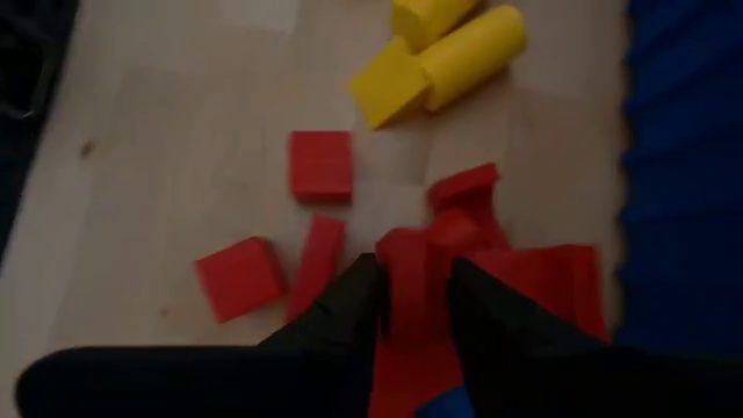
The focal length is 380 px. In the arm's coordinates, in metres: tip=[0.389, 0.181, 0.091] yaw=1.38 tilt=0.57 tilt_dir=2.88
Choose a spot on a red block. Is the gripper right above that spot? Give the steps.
Red block: at (240, 276)
Where the gripper would land: (410, 274)
Offset right in the image ≈ -0.065 m
Offset up in the image ≈ 0.001 m
Image right, in the arm's axes = (cos(yaw), sin(yaw)) = (cos(1.38), sin(1.38)) = (0.190, 0.982)
Image up, in the arm's axes = (-sin(yaw), cos(yaw)) = (-0.982, 0.190)
Move = offset right * image right + offset up * image up = -0.065 * (0.190, 0.982) + 0.001 * (-0.982, 0.190) = (-0.013, -0.064) m
Target = tip + move = (0.389, 0.181) + (-0.013, -0.064) = (0.376, 0.117) m
Length of the move = sqrt((-0.013)^2 + (-0.064)^2) = 0.065 m
Lined up (within 0.02 m)? 0.065 >= 0.02, so no
